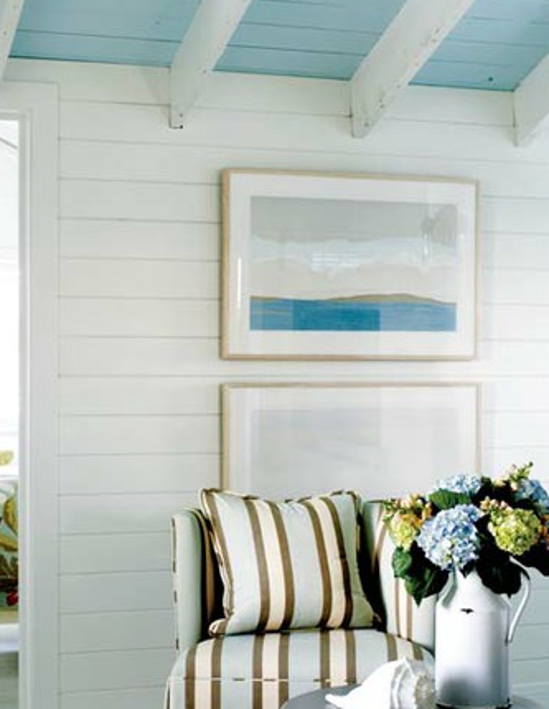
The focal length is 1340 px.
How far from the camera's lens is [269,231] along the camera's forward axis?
4.84 m

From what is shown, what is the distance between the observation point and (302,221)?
16.1 ft

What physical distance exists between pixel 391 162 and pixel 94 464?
1.58 meters

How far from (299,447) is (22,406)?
1005mm

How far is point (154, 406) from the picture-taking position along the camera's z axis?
471 centimetres

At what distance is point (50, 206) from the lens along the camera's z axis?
4.61 m

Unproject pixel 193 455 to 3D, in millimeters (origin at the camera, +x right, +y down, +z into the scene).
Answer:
(-288, 361, 4754)

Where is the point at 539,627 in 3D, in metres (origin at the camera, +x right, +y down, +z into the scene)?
(1.03, 1.06, 5.20)

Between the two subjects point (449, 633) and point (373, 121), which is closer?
point (449, 633)

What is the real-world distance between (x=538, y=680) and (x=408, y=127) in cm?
218

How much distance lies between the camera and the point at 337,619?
3.89 metres

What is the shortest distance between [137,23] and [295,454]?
5.23 ft

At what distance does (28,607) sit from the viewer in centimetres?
457

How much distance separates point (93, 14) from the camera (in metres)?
4.45

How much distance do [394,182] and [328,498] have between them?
1.43 m

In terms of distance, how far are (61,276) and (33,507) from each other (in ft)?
2.64

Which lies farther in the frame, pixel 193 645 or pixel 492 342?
pixel 492 342

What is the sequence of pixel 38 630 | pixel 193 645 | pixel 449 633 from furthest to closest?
pixel 38 630 → pixel 193 645 → pixel 449 633

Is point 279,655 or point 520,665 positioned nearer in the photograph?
point 279,655

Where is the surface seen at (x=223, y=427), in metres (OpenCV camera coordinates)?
(-0.18, 0.26, 4.76)

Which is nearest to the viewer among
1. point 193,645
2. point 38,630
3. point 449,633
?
point 449,633

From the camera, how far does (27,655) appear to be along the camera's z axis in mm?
4585

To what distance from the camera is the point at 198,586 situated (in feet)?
12.7
